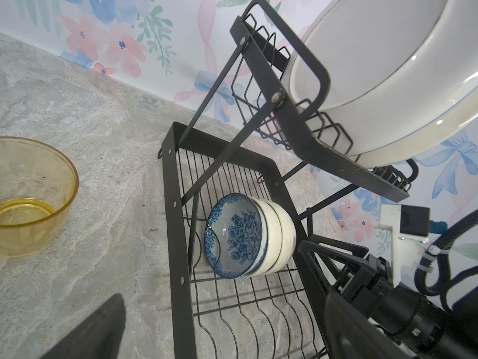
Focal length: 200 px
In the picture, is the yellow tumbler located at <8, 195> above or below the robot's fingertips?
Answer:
above
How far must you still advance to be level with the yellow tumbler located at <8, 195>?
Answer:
about 14.4 cm
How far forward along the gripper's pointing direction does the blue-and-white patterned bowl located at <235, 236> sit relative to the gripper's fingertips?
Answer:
about 21.0 cm
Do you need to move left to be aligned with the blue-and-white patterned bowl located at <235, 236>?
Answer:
no
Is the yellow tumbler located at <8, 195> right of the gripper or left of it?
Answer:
left
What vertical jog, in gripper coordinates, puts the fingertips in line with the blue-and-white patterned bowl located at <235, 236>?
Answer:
down: 13.4 cm
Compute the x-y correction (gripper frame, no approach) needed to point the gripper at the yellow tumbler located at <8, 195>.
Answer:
left: 24.4 cm; down: 2.3 cm
